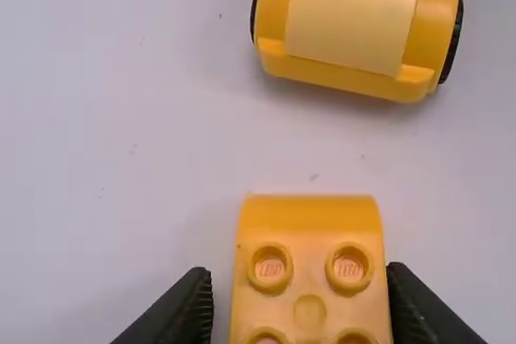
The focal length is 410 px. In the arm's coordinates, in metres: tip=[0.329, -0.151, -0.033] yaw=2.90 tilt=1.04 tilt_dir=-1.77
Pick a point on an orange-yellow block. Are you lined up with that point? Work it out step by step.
Orange-yellow block: at (310, 312)
Going straight down, the gripper lands at: (298, 288)
Gap right in the image: about 0.004 m
Gap up in the image: about -0.007 m
Image right, in the arm's axes = (cos(yaw), sin(yaw)) = (cos(2.90), sin(2.90)) = (-0.971, 0.239)
Image up, in the arm's axes = (-sin(yaw), cos(yaw)) = (-0.239, -0.971)
Move = gap right * image right + gap up * image up = 0.004 * (-0.971, 0.239) + (-0.007) * (-0.239, -0.971) = (-0.002, 0.008) m
Target = tip + move = (0.329, -0.151) + (-0.002, 0.008) = (0.327, -0.143) m
Length of the move = sqrt((-0.002)^2 + 0.008^2) = 0.008 m
Lined up (within 0.02 m)? 0.008 < 0.02, so yes
